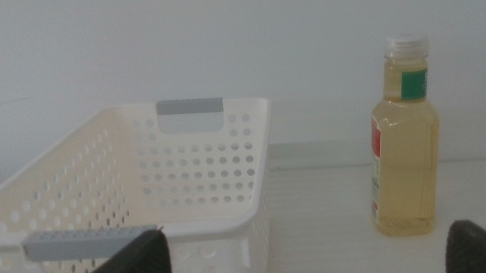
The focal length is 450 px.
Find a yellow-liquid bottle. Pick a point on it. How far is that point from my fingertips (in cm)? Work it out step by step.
Where the fingertips would meet: pixel (313, 253), depth ≈ 11.9 cm
Yellow-liquid bottle: pixel (404, 113), depth ≈ 42.4 cm
Forward = object depth − fingertip depth = 42.4 − 11.9 = 30.5 cm
Right of the fingertips ≈ 9.5 cm
Down from the fingertips ≈ -5.8 cm
Straight-line distance = √(forward² + right² + down²) = √(30.5² + 9.5² + (-5.8)²) = 32.5 cm
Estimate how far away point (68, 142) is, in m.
0.400
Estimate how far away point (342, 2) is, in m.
0.561
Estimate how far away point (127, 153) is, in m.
0.500
